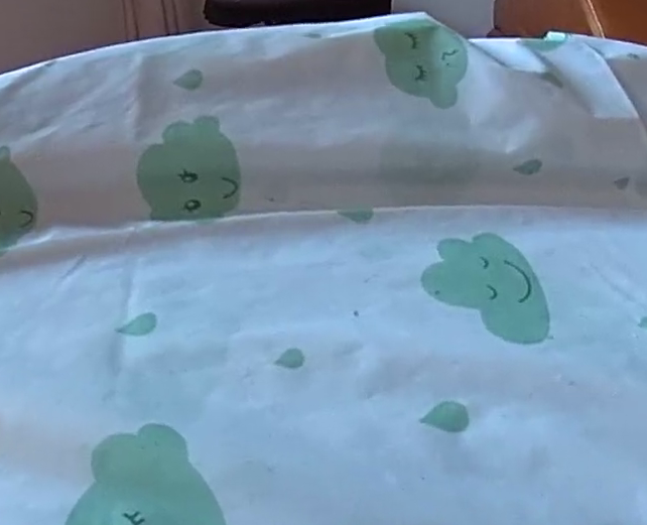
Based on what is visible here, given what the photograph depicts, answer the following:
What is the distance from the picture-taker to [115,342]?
19.0 cm

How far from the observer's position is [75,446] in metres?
0.15

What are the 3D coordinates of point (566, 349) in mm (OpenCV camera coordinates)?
(78, 25, 185)

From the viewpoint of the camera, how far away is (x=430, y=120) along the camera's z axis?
271 millimetres

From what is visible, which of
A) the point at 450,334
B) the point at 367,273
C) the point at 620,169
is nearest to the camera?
the point at 450,334

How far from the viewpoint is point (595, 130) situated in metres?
0.27

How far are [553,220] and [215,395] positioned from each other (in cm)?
16.6

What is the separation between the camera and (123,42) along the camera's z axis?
6.638 ft

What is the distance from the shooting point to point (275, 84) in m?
0.27

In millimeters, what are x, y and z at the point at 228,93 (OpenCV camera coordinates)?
(-42, -77, 268)

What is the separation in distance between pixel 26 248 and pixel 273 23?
1.72 m

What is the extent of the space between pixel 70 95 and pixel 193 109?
6.2cm

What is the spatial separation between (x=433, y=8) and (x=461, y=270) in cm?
221.9

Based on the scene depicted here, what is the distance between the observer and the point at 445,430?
0.16 meters

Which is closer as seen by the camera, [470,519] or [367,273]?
[470,519]

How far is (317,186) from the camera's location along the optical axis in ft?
0.85

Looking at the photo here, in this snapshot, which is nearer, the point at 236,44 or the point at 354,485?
the point at 354,485
